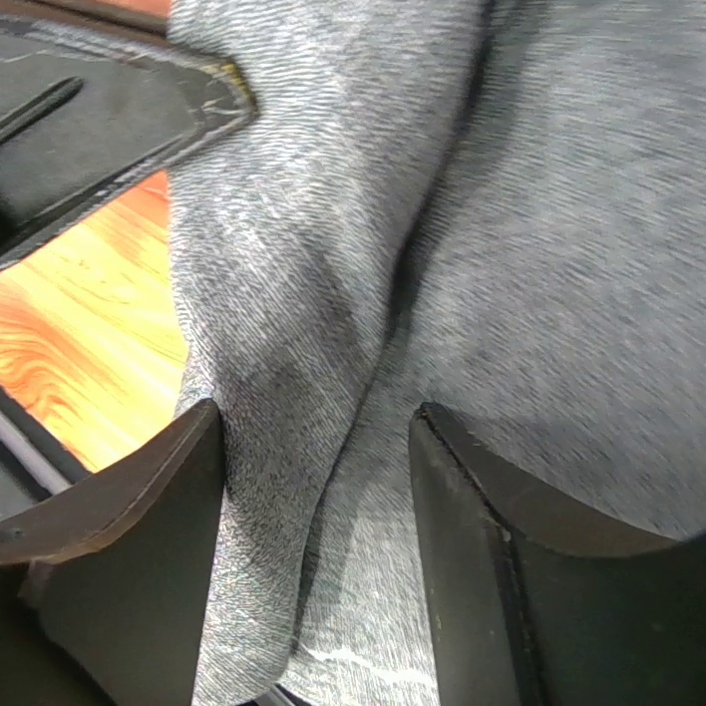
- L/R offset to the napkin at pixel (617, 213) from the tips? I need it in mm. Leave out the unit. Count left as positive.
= -58
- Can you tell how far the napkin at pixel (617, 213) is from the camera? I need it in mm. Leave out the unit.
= 121
